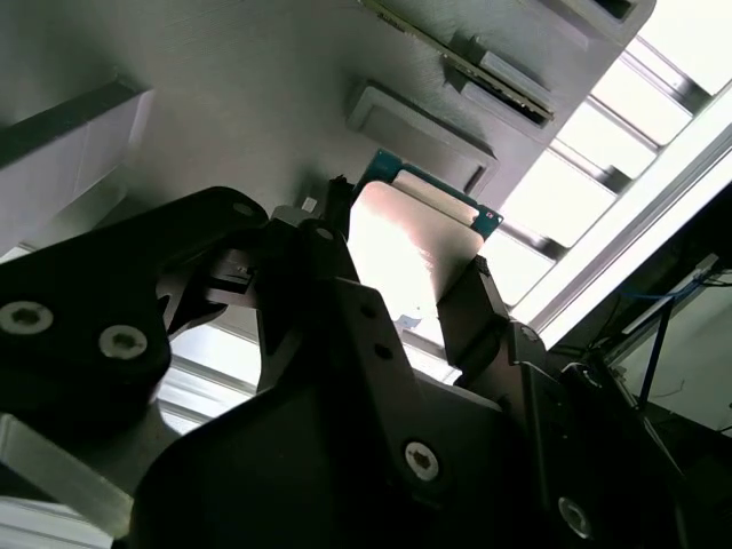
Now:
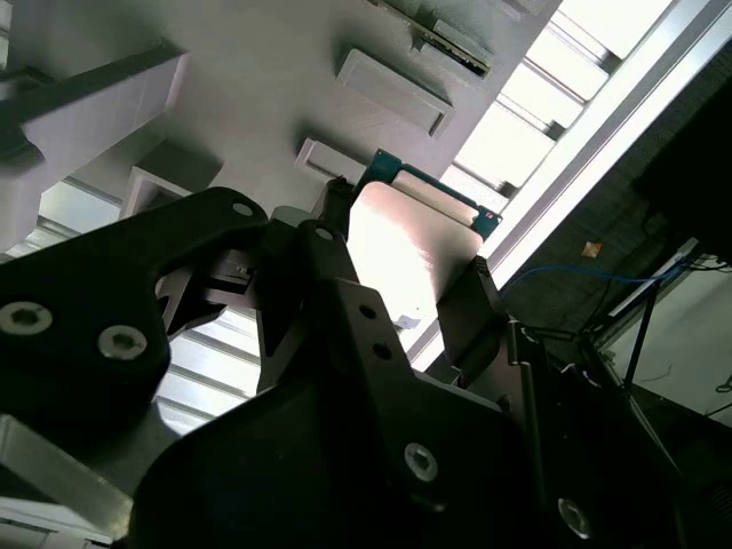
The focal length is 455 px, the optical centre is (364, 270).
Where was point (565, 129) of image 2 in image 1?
[631, 180]
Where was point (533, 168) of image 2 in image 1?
[588, 227]
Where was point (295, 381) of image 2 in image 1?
on the gripper
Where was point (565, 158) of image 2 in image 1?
[628, 214]
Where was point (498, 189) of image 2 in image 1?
[538, 246]
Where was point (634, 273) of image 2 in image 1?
[646, 286]
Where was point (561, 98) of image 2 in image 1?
[629, 144]
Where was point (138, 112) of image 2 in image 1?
[83, 175]
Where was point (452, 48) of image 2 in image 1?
[503, 88]
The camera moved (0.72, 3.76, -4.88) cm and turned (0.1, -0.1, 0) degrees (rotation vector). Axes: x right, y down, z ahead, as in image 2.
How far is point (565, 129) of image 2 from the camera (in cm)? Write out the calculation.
Same point in image 1: (631, 180)
Lens distortion: small
Without the rotation = (631, 180) rotated by (-0.1, 0.1, 0) degrees = (632, 181)
Shift in x = 632 - 565 = 67 px
Pixels from centre = 632 - 364 = 268 px
Depth = (focal length * move right - pixels from centre * move ahead) / shift = (455 * 0.72 - 268 * (-4.88)) / 67 = (327.6 - (-1307.84)) / 67 = 1635.44 / 67 = 24.4 cm
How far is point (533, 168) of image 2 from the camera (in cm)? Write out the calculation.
Same point in image 1: (588, 227)
Lens distortion: small
Without the rotation = (588, 227) rotated by (-0.1, 0.1, 0) degrees = (589, 228)
Shift in y = 228 - 168 = 60 px
Pixels from centre = 228 - 270 = -42 px
Depth = (focal length * move down - pixels from centre * move ahead) / shift = (455 * 3.76 - (-42) * (-4.88)) / 60 = (1710.8 - 204.96) / 60 = 1505.84 / 60 = 25.1 cm
